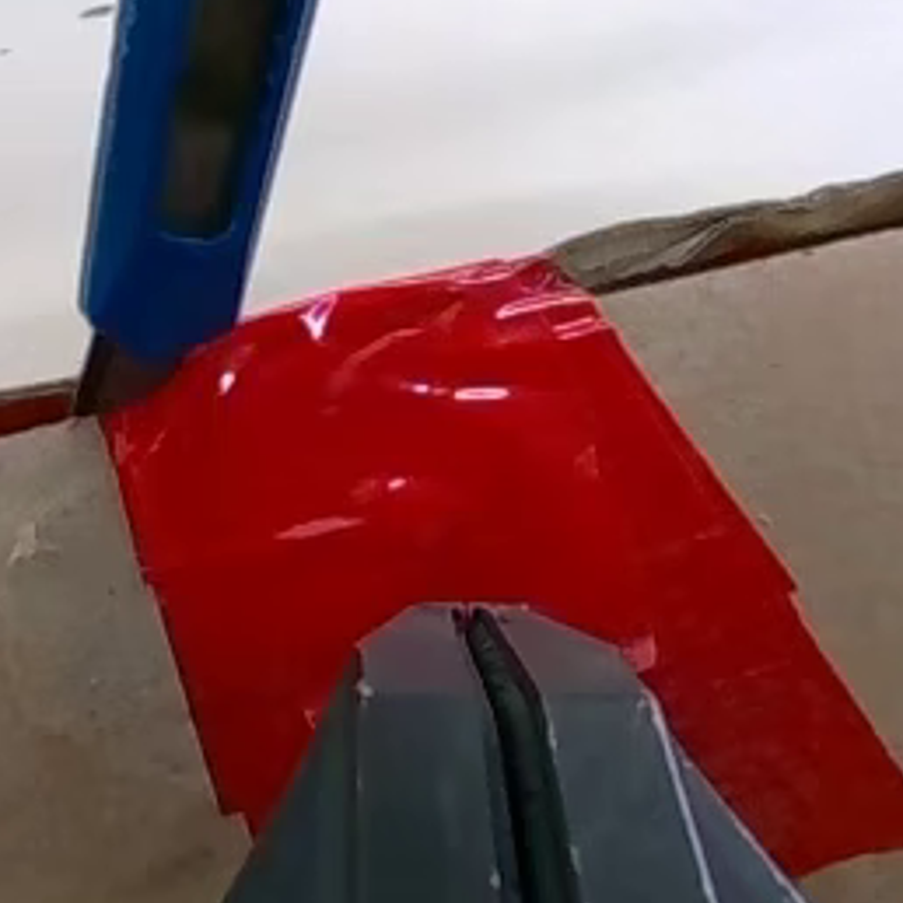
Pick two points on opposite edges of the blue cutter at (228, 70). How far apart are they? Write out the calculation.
True span ≈ 1.5 cm
Endpoints: (114, 47), (293, 83)
Span in the image = √((293 - 114)² + (83 - 47)²) = 183 px
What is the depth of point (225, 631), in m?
0.109
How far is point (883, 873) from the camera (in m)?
0.101
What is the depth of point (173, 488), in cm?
11.4
